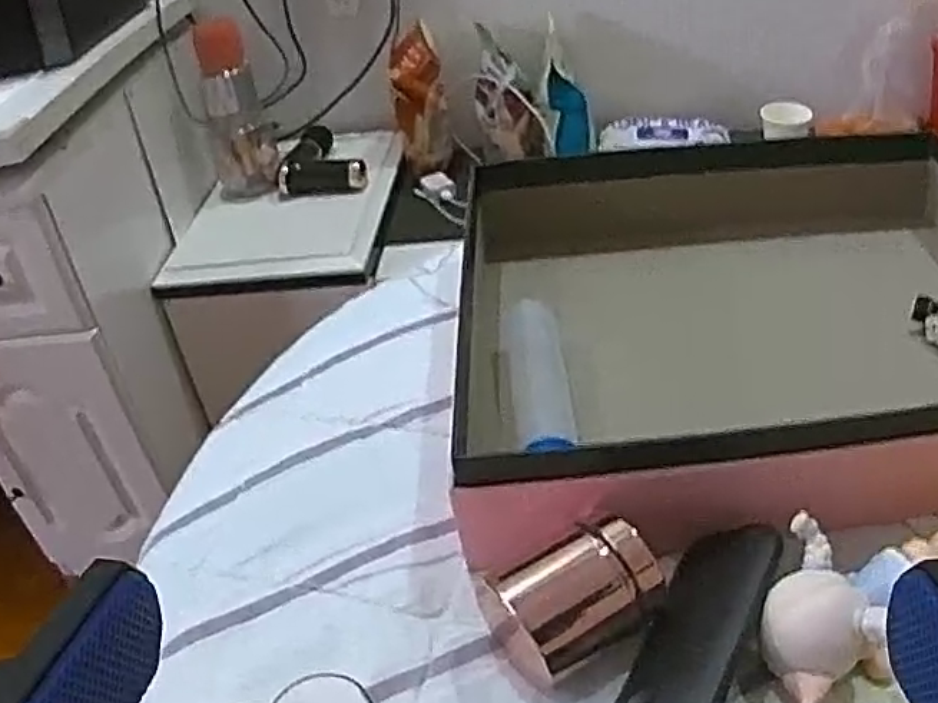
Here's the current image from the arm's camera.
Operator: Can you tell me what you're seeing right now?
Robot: I see a large open box on a round white table, with a shiny copper-coloured container and other small items in front of it, and snack bags and cabinets behind.
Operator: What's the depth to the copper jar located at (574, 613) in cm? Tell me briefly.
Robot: Approximately 27.3 cm.
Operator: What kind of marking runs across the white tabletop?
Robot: Grey marble-like streaks
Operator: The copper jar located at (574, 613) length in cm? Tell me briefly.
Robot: Roughly 5.6 cm.
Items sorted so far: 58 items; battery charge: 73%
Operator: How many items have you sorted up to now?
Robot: I have sorted 58 items so far.
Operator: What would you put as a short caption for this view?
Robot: Open box on a cluttered round table
